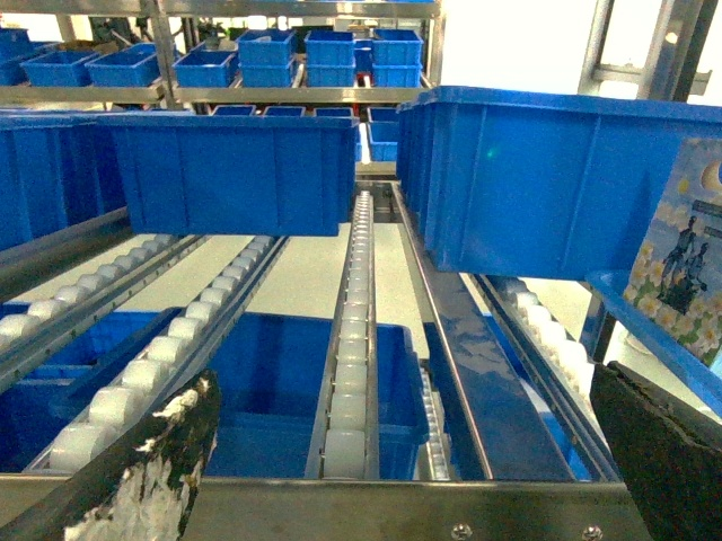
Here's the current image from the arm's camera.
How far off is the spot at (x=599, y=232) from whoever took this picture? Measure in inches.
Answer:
17.2 in.
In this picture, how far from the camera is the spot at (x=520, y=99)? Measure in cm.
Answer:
38.5 cm.
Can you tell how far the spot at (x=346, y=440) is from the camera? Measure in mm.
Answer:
268 mm.
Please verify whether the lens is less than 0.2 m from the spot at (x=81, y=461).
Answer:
No.
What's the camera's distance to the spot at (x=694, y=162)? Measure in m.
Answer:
0.333 m.
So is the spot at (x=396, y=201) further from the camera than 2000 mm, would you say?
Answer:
No.
